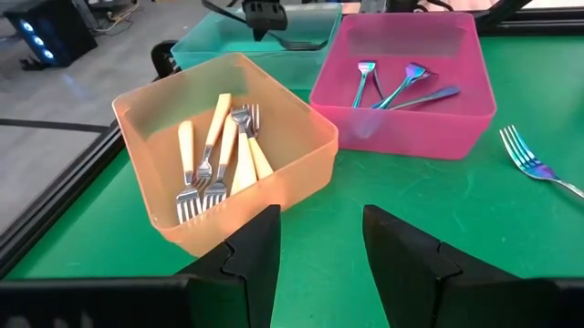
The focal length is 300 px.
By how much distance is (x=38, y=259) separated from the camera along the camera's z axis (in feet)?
0.996

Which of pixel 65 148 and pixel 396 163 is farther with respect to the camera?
pixel 65 148

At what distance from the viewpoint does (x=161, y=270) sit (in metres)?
0.280

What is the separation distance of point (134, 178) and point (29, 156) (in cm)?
201.3

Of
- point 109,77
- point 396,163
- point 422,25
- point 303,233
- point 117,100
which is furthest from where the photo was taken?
point 109,77

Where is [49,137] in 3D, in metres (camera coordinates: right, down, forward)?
(-1.599, -0.194, 1.904)

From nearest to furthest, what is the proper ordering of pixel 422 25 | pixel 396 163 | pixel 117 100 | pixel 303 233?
1. pixel 303 233
2. pixel 396 163
3. pixel 117 100
4. pixel 422 25

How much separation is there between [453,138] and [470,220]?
8.2cm

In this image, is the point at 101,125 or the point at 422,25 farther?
the point at 101,125

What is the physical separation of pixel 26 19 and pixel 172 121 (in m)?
2.888

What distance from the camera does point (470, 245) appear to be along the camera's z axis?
0.260 m

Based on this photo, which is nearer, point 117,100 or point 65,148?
point 117,100

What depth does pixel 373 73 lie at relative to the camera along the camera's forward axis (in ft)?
1.487

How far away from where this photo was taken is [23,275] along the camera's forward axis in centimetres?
29.3

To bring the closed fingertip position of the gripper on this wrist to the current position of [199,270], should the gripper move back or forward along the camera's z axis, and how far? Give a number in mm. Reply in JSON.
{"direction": "back", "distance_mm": 49}

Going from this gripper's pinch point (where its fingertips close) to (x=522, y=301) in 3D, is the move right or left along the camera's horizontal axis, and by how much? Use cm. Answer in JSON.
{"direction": "right", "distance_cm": 2.1}

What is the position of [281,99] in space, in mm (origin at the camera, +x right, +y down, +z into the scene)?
(-17, -83, 365)

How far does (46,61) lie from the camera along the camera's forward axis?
2583 mm

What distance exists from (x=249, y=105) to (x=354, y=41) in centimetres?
21.2

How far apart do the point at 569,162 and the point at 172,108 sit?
482mm

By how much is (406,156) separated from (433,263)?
29.5 cm

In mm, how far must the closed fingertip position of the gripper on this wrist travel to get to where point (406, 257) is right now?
41

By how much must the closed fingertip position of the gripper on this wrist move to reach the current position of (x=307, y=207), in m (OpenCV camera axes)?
(0.003, 0.023, 0.199)

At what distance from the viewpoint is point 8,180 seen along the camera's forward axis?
1.652m

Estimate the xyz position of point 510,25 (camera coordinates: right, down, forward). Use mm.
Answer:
(358, -236, 485)

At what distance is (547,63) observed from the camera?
427mm

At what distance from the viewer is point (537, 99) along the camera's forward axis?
0.378m
